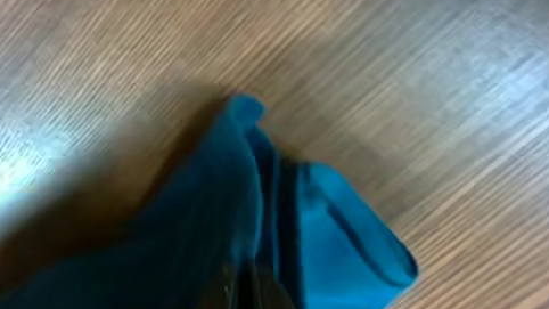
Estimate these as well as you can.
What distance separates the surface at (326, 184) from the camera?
209 millimeters.

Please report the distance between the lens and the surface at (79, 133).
The camera is 190 millimeters from the surface at (79, 133).

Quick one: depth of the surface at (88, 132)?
Close to 190 millimeters.

